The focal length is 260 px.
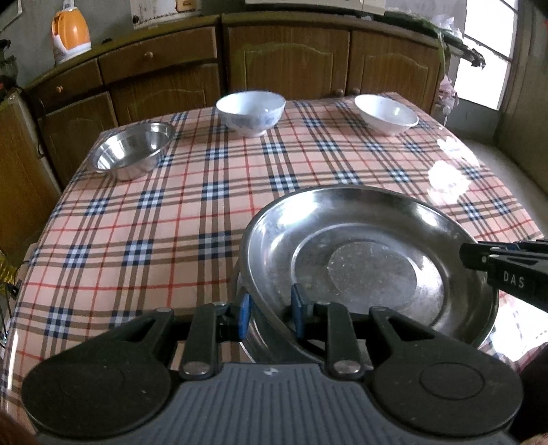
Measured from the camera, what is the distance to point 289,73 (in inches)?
26.06

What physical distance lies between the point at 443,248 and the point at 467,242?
2.6cm

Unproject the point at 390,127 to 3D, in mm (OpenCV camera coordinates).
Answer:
(243, -217, 451)

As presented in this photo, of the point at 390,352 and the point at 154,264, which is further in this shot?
the point at 154,264

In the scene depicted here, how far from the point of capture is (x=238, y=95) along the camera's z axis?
0.46 m

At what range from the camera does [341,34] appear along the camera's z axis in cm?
56.9

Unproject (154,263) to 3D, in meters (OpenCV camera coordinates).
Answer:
(-0.138, 0.035, 0.276)

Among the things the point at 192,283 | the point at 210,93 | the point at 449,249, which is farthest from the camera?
the point at 210,93

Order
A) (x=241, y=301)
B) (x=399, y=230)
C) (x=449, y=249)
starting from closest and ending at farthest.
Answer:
(x=241, y=301), (x=449, y=249), (x=399, y=230)

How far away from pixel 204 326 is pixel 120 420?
0.157 ft

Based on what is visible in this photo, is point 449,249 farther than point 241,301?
Yes

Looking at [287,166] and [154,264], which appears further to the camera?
[287,166]

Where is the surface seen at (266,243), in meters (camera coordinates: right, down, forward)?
(-0.004, 0.008, 0.200)

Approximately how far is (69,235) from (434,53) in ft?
3.64

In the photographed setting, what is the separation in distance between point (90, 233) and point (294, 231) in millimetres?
292

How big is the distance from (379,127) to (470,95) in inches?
68.78

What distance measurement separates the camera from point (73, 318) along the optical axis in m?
0.21

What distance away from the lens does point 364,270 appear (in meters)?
0.20

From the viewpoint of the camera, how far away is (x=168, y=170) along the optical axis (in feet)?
1.30

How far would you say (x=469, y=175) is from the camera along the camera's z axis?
0.39 m

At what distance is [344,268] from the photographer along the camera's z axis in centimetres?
19.7

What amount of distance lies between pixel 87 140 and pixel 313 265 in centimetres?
93.2

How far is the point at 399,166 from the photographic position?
1.327 ft
